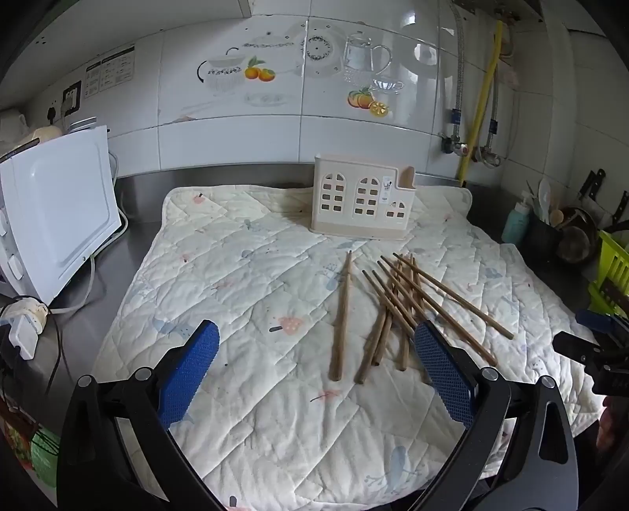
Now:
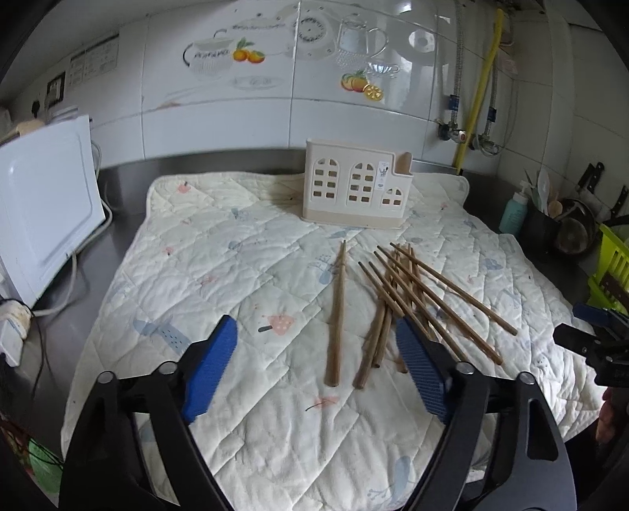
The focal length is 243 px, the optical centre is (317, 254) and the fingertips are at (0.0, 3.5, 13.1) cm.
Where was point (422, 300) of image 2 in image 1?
[421, 306]
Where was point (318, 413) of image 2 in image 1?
[321, 404]
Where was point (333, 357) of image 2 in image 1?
[337, 355]
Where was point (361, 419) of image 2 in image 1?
[360, 410]
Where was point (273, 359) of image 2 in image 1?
[282, 356]
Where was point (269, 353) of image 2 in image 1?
[279, 350]
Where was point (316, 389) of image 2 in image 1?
[320, 383]
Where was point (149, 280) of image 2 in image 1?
[167, 284]
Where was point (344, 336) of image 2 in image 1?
[348, 337]
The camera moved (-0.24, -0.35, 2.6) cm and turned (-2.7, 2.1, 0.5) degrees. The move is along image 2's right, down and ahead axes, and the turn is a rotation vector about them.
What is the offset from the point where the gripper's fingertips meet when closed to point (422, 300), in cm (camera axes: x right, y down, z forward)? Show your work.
Same point in image 1: (421, 306)
Lens distortion: too large to triangulate
Depth ≈ 27.5 cm
Right of the camera ≈ 12.9 cm
Down from the camera ≈ 5.7 cm
Offset = (right, down, depth) − fingertips = (12.9, 5.7, 27.5) − (0.0, 3.5, 13.1) = (12.9, 2.2, 14.4) cm
Would the fingertips close on that exact spot? no
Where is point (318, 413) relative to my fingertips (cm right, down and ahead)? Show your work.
Same point in image 1: (321, 404)
Lens distortion: too large to triangulate
Depth ≈ 15.9 cm
Right of the camera ≈ 0.1 cm
Down from the camera ≈ 12.4 cm
Offset = (right, down, depth) − fingertips = (0.1, 12.4, 15.9) − (0.0, 3.5, 13.1) = (0.1, 8.9, 2.8) cm
Would the fingertips close on that exact spot? no
